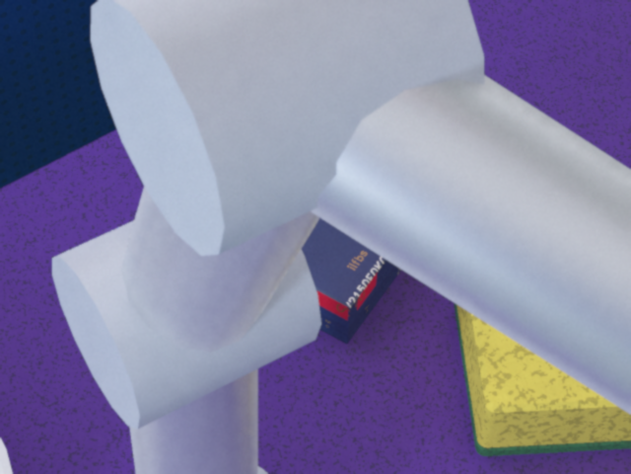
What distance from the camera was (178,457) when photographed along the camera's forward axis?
1.582 feet

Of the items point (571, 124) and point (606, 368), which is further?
point (571, 124)

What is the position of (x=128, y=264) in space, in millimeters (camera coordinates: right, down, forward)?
(-47, 7, 407)

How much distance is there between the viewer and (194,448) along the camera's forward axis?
0.477m

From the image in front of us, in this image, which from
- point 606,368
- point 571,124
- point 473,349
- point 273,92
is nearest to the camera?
point 273,92

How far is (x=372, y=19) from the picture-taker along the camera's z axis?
0.286 meters

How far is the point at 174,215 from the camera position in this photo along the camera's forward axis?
0.312 m

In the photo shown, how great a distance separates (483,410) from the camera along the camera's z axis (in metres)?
0.605

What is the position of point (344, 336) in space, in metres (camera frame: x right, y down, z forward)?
(0.012, 0.040, 0.651)

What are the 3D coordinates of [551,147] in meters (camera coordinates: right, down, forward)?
(0.044, -0.016, 0.296)

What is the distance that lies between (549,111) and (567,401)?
0.179 m

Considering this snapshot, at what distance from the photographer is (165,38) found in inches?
10.90

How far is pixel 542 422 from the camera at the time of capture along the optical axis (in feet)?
1.993

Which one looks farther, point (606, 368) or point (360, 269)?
point (360, 269)

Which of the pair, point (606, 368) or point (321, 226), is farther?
point (321, 226)

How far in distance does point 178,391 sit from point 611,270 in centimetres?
16.8

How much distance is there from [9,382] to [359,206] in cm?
37.4

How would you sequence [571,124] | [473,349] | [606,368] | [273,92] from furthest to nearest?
[571,124], [473,349], [606,368], [273,92]

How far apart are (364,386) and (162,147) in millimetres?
357

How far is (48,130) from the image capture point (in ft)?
3.345

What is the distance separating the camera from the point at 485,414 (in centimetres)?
60.4

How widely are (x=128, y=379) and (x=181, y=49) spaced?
0.529ft

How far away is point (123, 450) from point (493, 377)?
14.6 centimetres
